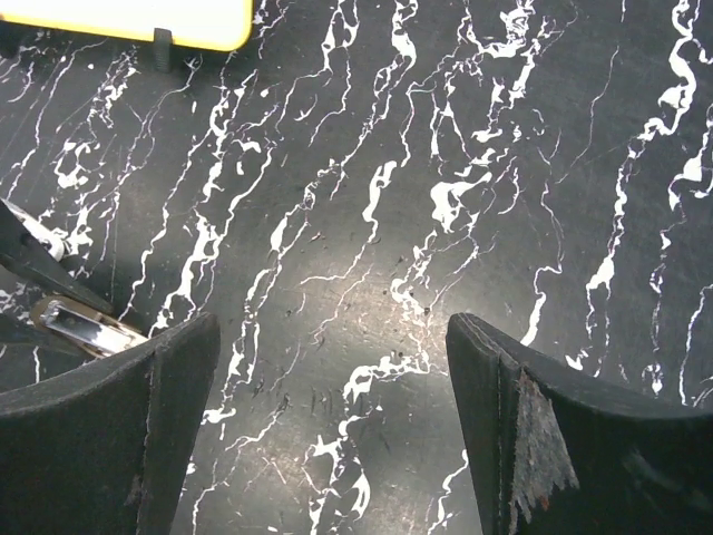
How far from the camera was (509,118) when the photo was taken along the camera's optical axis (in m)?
0.345

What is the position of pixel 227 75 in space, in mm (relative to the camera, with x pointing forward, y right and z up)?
(364, -108, 164)

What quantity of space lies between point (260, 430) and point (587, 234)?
0.279 m

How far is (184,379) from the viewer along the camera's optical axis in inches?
4.57

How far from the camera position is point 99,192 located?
35.0cm

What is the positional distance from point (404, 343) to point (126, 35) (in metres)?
0.325

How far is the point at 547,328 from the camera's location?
31.3cm

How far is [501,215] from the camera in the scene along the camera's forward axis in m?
0.331

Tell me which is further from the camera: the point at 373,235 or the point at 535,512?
the point at 373,235

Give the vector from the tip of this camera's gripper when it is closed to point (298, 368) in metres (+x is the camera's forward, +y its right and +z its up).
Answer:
(0.168, -0.035, -0.053)

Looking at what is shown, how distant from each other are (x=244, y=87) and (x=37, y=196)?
190 millimetres

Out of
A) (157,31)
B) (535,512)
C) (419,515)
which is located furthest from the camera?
(157,31)

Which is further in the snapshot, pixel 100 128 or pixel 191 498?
pixel 100 128

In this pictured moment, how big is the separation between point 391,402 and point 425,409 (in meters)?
0.024

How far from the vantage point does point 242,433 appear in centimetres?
31.0

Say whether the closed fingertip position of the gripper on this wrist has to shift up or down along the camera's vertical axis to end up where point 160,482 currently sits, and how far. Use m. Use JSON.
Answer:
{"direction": "down", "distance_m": 0.033}

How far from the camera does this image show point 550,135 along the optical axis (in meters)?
0.341

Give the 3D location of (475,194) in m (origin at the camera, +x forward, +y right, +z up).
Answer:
(0.335, 0.090, 0.059)

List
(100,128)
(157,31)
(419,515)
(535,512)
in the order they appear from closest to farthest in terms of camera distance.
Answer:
1. (535,512)
2. (419,515)
3. (157,31)
4. (100,128)

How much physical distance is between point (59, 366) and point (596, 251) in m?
0.409

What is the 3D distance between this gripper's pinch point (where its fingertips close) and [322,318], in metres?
0.175

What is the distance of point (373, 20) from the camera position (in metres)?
0.368

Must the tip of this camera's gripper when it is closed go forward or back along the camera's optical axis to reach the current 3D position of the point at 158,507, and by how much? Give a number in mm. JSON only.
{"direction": "back", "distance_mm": 49}

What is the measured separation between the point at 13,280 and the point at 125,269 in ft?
0.296

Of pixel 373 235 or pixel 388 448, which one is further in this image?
pixel 373 235

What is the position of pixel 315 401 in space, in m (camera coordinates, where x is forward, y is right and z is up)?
(0.312, -0.030, -0.093)

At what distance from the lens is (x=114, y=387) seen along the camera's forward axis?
0.271ft
